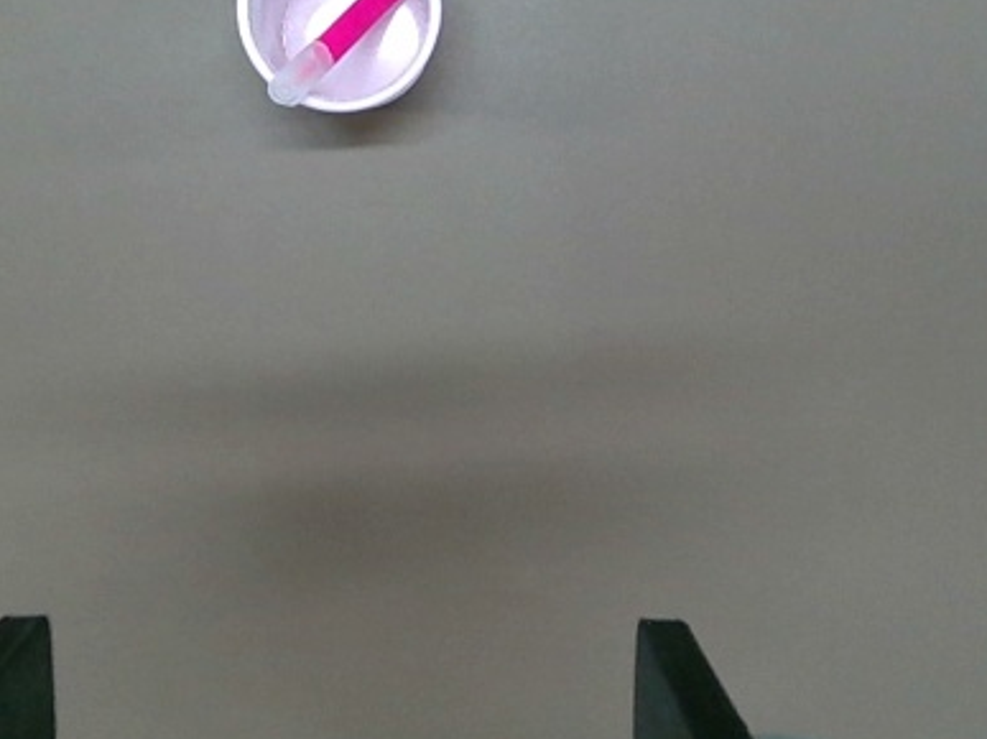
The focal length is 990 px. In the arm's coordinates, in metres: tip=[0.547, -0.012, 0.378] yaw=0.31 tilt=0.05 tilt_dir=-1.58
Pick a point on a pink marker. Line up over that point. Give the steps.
Pink marker: at (360, 29)
Where the gripper would land: (404, 285)
Gap right in the picture ≈ -0.017 m
Gap up in the picture ≈ 0.131 m
Picture right, in the arm's axes = (cos(yaw), sin(yaw)) = (cos(0.31), sin(0.31)) = (0.952, 0.305)
Picture up, in the arm's axes = (-sin(yaw), cos(yaw)) = (-0.305, 0.952)
Move = gap right × picture right + gap up × picture up = -0.017 × (0.952, 0.305) + 0.131 × (-0.305, 0.952) = (-0.056, 0.120) m
New position = tip + move = (0.547, -0.012) + (-0.056, 0.120) = (0.491, 0.108) m
Distance to move = √((-0.056)² + 0.120²) = 0.132 m
Lined up before moving (within 0.02 m)? 0.132 ≥ 0.02, so no
